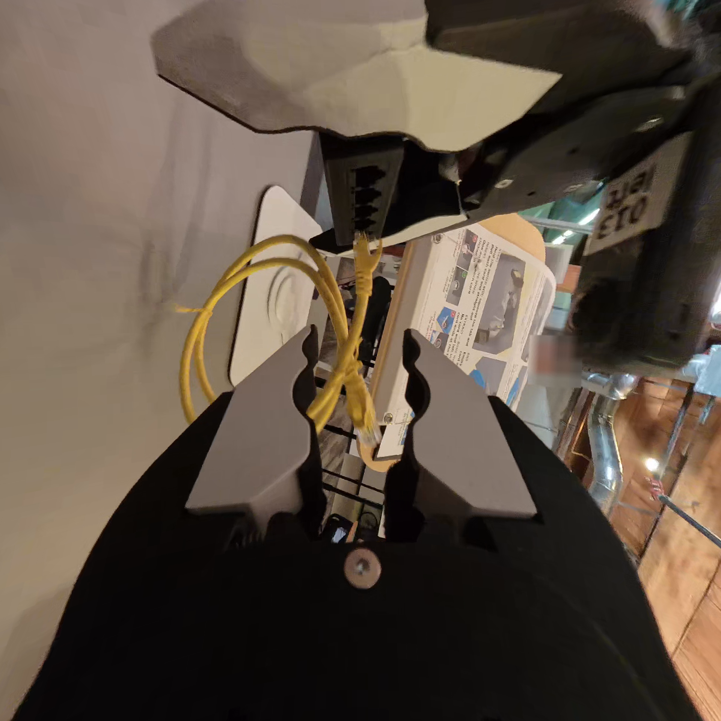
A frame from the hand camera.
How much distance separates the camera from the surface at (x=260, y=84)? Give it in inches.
about 2.6 inches
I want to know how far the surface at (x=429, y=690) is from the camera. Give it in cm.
about 3.8 centimeters
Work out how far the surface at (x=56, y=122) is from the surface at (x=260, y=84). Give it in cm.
about 16.3 centimeters
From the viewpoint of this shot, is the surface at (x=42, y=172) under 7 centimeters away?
no
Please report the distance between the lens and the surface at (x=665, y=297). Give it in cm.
about 9.7 centimeters
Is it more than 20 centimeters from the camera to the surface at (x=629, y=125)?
no
